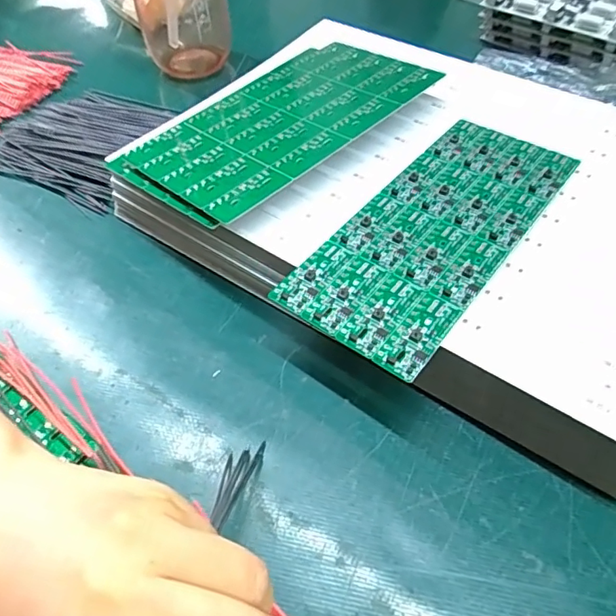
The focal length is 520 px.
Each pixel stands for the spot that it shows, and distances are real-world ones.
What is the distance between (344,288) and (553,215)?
12.7 centimetres

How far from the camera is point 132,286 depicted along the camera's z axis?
1.028ft

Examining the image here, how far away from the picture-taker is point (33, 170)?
0.38 m

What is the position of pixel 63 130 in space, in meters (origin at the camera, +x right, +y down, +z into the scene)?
(-0.188, -0.137, 0.401)

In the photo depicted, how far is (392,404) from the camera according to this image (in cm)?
25.7

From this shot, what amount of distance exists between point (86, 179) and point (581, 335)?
32.7 centimetres

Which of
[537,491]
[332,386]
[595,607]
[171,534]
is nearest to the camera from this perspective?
[171,534]

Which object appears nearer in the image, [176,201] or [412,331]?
[412,331]

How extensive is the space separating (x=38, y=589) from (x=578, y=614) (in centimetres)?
18.9

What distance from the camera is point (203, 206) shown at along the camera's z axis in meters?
0.27

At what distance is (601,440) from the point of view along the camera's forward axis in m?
0.20

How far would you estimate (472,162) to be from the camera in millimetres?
312

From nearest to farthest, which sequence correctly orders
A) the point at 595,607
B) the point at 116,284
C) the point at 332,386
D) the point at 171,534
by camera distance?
the point at 171,534, the point at 595,607, the point at 332,386, the point at 116,284

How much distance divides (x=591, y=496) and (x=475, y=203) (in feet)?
0.51

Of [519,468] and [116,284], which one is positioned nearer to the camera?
[519,468]

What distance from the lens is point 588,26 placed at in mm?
406

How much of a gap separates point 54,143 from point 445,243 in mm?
300

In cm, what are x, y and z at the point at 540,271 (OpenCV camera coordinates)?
(11.8, -1.8, 26.4)

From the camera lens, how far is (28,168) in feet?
1.26

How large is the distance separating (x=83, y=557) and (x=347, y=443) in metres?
0.13

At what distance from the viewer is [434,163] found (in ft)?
1.02

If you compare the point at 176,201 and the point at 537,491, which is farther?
the point at 176,201

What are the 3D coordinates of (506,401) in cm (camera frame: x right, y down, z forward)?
(8.6, 4.0, 22.5)
